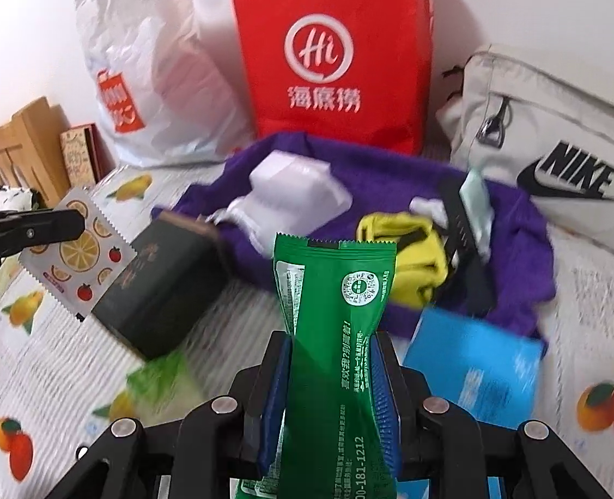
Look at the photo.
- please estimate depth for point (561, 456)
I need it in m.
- ~0.048 metres
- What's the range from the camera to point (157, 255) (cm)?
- ~25.9 centimetres
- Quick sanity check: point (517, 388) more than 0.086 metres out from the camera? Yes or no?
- yes
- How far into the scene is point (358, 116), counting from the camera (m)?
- ~0.382 metres
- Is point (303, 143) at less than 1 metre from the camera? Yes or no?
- yes
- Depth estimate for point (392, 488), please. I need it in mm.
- ~89 millimetres
